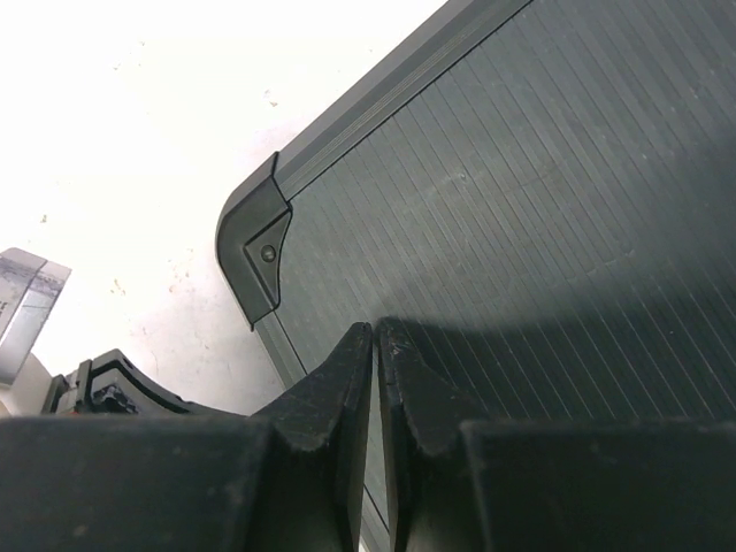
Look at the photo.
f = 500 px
(1) Please identify which of the spot at (41,419) and the spot at (296,144) is nearest the camera.
Solution: The spot at (41,419)
(2) Guess how far the spot at (86,269) is from the lens.
Solution: 35.4 cm
(3) Which object has the greater depth, the spot at (687,374) or the spot at (240,90)?
Solution: The spot at (240,90)
(4) Which one is farther, camera-wise: the spot at (712,349) or the spot at (91,493)?
Solution: The spot at (712,349)
